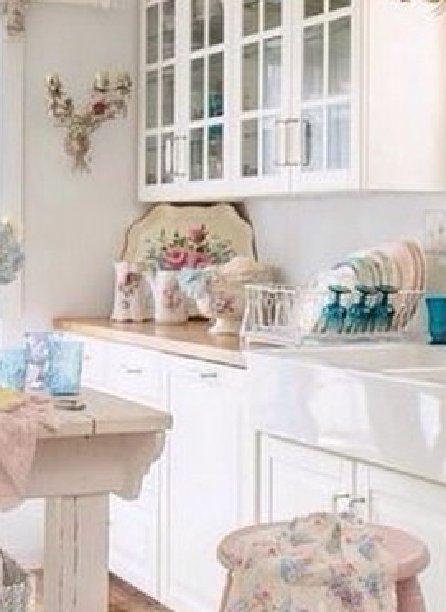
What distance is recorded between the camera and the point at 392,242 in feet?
12.3

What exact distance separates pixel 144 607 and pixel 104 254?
1.35 metres

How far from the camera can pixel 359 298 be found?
11.6 feet

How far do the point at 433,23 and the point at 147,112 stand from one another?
159cm

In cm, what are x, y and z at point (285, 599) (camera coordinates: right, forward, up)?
(9, 185, -42)

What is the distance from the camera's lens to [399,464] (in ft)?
8.96

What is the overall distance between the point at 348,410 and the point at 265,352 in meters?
0.41

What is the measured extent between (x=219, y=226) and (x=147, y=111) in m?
0.54

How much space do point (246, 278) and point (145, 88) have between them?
101cm

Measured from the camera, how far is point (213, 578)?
368 centimetres

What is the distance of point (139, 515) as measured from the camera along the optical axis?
415 cm

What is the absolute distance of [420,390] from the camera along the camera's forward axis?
262cm

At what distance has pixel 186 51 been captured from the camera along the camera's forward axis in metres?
4.51

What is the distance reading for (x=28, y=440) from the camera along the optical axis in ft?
7.40

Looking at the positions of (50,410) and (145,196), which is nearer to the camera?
(50,410)

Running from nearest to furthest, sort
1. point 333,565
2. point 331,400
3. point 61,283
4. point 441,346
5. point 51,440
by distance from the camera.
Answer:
1. point 333,565
2. point 51,440
3. point 331,400
4. point 441,346
5. point 61,283

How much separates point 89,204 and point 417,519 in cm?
244

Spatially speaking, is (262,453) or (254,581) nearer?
(254,581)

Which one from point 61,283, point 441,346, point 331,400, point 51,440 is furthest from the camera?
point 61,283

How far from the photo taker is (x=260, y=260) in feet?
15.1

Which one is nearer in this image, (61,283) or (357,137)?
(357,137)

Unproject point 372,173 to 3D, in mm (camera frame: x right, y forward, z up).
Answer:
(400, 3461, 354)

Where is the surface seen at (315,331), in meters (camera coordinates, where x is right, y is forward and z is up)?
(0.25, 3.55, -0.07)
